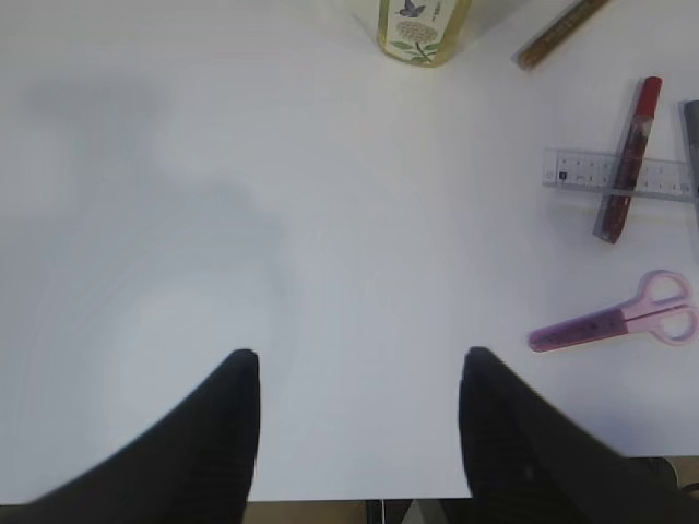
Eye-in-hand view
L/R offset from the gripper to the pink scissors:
right by 0.205 m
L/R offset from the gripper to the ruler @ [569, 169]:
right by 0.161 m
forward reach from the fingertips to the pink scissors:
0.246 m
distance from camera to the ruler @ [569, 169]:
0.407 m
